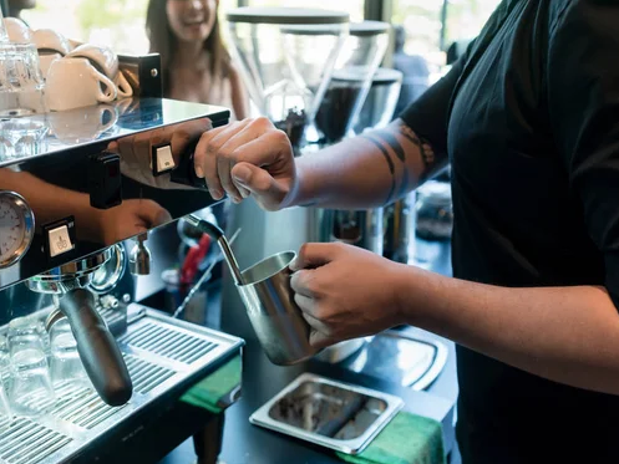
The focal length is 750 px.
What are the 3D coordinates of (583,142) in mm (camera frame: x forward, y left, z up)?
(656, -237, 78)

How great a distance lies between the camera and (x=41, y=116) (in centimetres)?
82

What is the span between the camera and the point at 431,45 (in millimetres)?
2891

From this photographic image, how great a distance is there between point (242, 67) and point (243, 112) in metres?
0.22

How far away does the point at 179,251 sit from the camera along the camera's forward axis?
1.65m

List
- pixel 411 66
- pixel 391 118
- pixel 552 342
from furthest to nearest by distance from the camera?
pixel 411 66 > pixel 391 118 > pixel 552 342

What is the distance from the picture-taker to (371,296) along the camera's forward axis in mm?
783

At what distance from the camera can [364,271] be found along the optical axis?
0.79 meters

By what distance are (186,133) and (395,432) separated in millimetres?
551

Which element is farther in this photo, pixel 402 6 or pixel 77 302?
pixel 402 6

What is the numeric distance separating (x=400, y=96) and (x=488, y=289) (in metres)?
1.86

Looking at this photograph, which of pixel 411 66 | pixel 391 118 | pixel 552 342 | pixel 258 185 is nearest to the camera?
pixel 552 342

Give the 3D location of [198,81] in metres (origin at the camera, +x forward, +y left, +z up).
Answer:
(1.71, 0.25, 0.34)

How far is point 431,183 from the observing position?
223 cm

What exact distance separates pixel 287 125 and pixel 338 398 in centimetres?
59

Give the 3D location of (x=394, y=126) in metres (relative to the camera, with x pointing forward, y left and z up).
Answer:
(1.15, -0.13, 0.16)

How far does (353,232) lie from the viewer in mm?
1458

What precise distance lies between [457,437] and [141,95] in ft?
2.03

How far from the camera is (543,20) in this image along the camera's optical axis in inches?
29.1

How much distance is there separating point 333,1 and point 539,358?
6.69 feet

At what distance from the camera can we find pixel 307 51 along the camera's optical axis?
5.24 ft

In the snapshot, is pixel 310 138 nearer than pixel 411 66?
Yes

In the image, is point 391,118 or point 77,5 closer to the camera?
point 77,5
